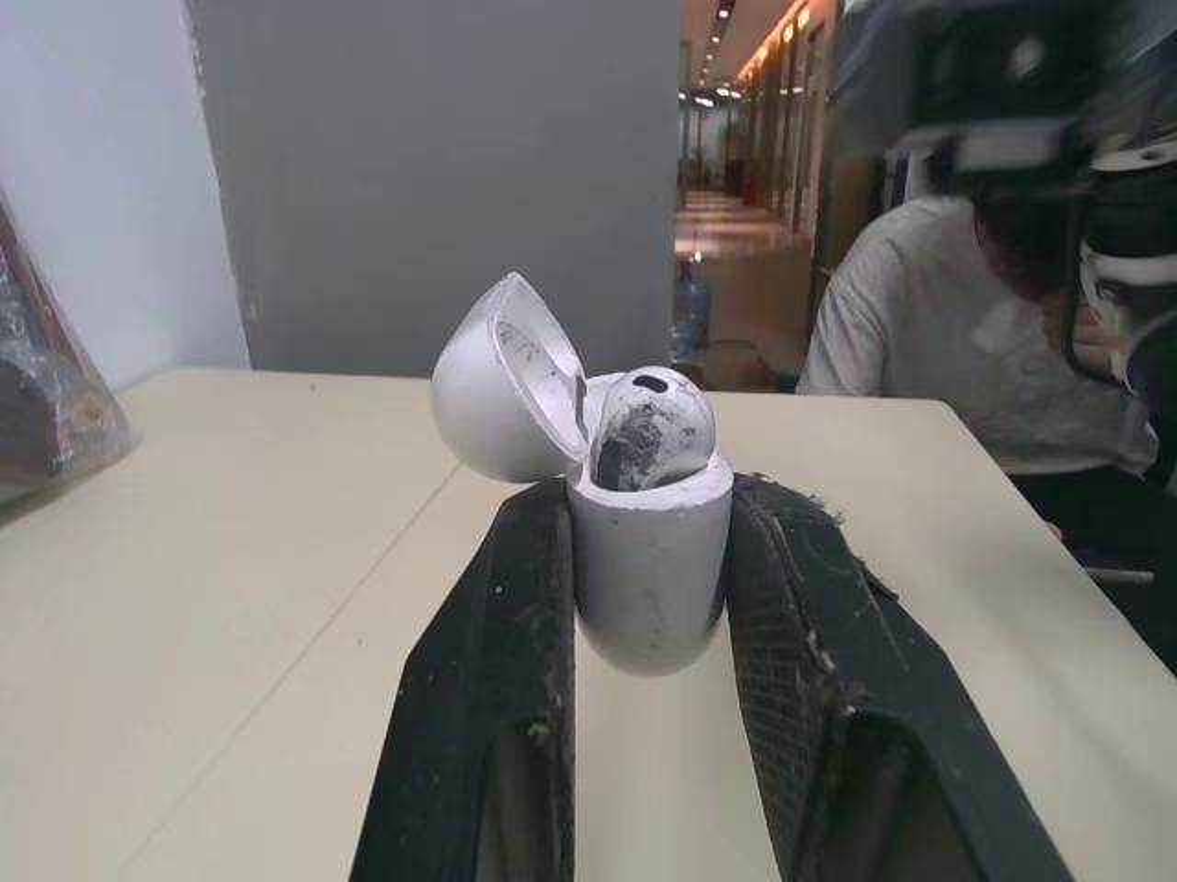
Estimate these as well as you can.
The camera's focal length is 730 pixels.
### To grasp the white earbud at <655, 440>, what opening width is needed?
Around 1.4 centimeters

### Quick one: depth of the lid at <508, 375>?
Around 8.5 centimeters

